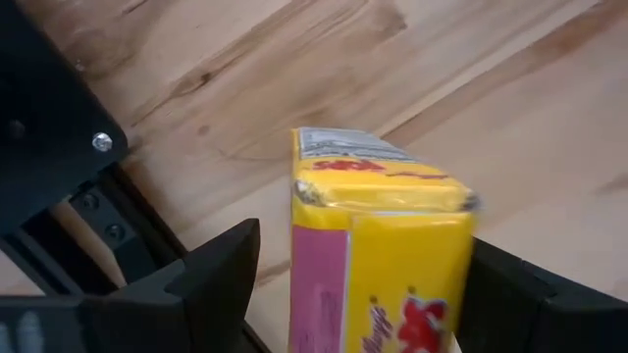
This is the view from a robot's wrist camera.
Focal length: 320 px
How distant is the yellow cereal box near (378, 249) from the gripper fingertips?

1.7 inches, roughly.

